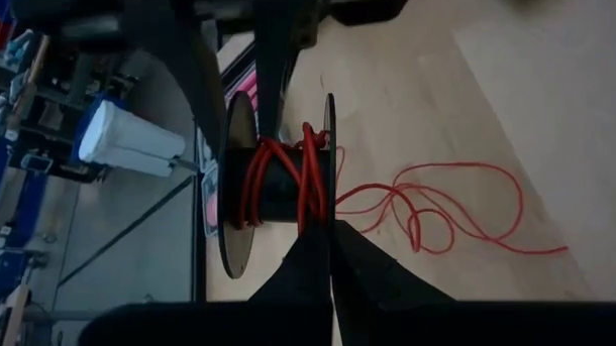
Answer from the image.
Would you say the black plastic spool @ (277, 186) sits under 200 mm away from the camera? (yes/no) Yes
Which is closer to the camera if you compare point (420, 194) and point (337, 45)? point (420, 194)
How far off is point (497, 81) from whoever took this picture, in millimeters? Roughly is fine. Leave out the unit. 303
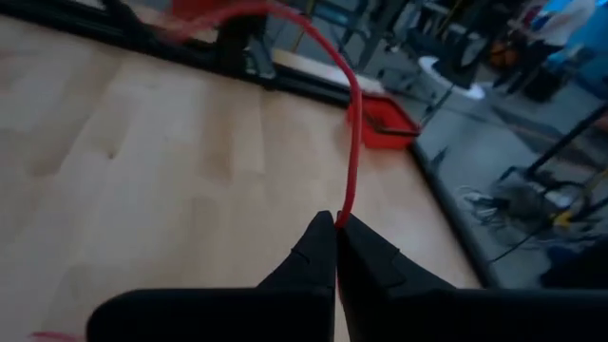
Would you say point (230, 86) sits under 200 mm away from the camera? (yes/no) No
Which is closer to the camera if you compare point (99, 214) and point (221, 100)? point (99, 214)
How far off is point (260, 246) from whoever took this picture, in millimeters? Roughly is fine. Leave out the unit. 334
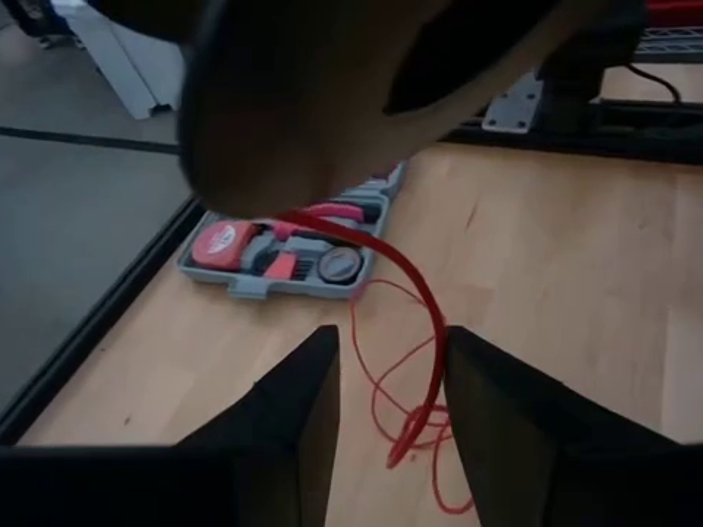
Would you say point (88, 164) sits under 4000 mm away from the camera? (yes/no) Yes
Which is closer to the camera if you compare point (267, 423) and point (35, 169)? point (267, 423)
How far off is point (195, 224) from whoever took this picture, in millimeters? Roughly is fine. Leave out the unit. 550
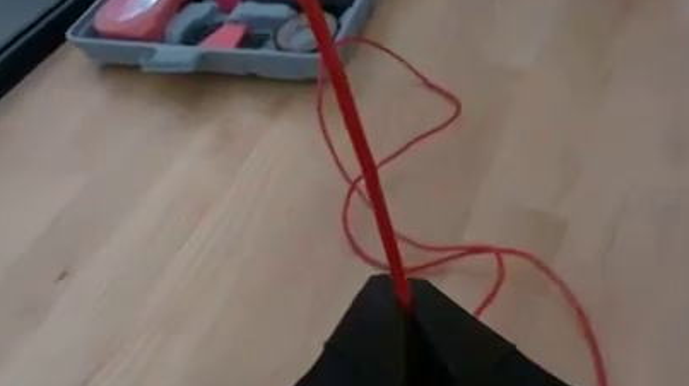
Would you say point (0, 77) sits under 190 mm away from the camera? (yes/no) No
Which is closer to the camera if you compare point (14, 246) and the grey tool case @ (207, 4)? point (14, 246)
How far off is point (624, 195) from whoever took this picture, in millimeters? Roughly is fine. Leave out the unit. 257
